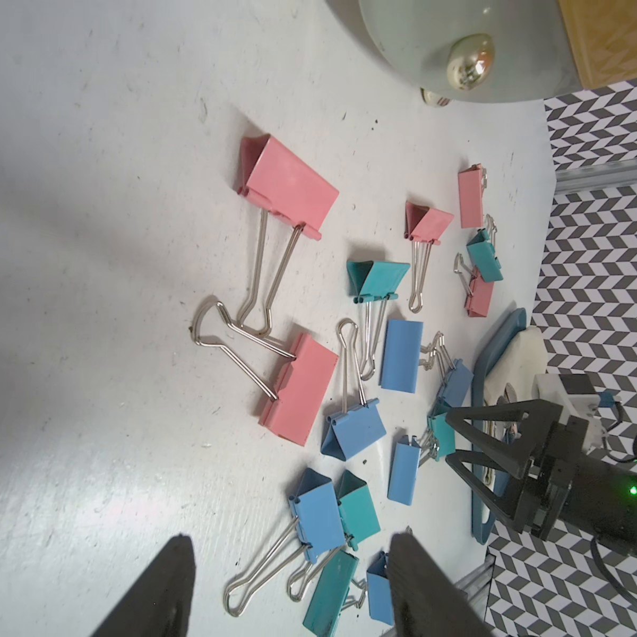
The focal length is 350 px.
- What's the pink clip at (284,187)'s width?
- About 1.1 inches.
